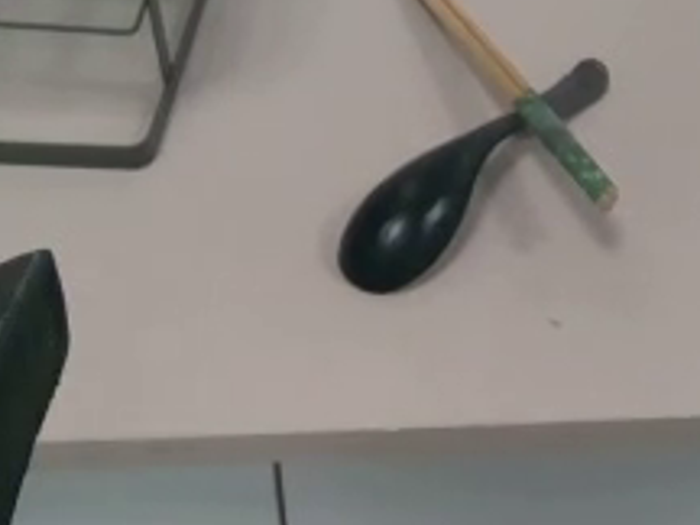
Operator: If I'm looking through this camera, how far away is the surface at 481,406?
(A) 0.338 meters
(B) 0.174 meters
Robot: A
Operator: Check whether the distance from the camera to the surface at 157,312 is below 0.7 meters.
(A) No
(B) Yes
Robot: B
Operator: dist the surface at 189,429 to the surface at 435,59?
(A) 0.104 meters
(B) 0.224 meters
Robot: B
